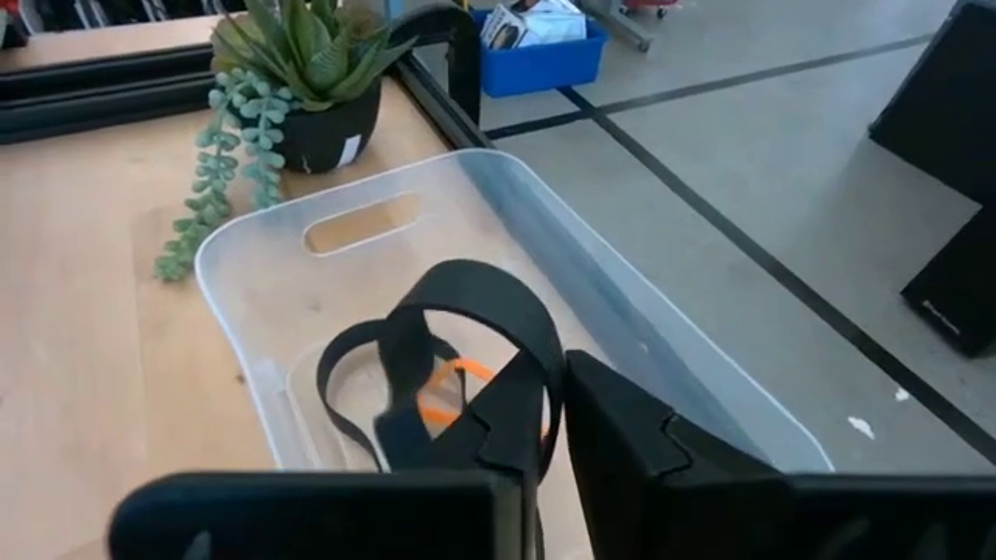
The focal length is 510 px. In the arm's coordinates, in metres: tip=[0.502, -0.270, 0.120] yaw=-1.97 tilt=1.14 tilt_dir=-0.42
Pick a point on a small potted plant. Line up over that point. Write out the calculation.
Small potted plant: pixel (302, 61)
Where the gripper would land: (549, 368)
Offset right in the image ≈ -0.119 m
Offset up in the image ≈ 0.215 m
Image right, in the arm's axes = (cos(yaw), sin(yaw)) = (cos(-1.97), sin(-1.97)) = (-0.389, -0.921)
Image up, in the arm's axes = (-sin(yaw), cos(yaw)) = (0.921, -0.389)
Move = offset right · image right + offset up · image up = -0.119 · (-0.389, -0.921) + 0.215 · (0.921, -0.389) = (0.244, 0.026) m
New position = tip + move = (0.502, -0.270) + (0.244, 0.026) = (0.746, -0.244) m
Distance to move = √(0.244² + 0.026²) = 0.245 m
Already lined up (within 0.02 m)? 0.245 ≥ 0.02, so no
